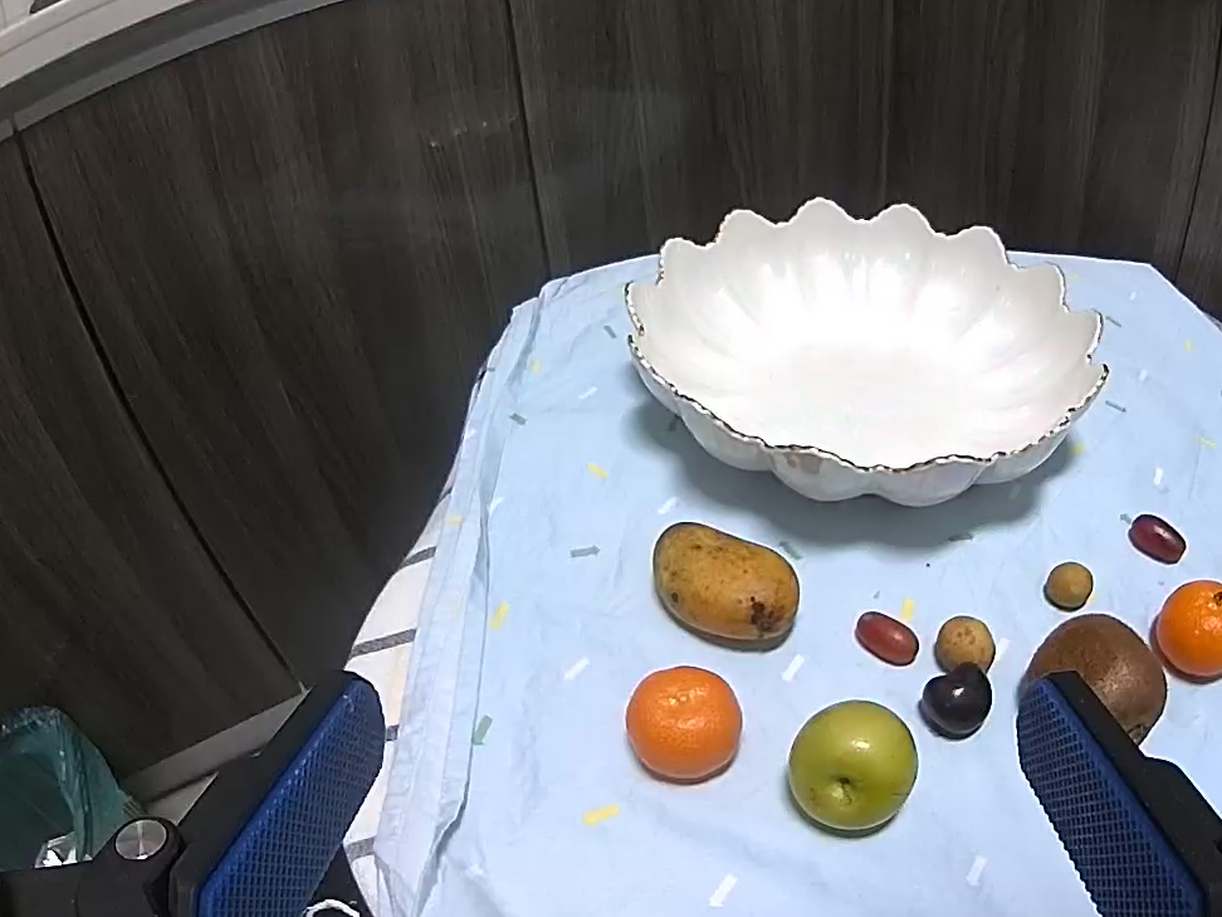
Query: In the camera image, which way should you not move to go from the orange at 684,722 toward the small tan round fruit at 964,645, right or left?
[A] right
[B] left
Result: B
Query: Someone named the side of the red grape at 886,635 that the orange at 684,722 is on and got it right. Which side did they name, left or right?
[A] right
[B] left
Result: B
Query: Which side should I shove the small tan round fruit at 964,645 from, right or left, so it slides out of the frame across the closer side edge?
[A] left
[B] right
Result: A
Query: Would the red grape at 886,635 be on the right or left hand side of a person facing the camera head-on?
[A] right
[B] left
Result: B
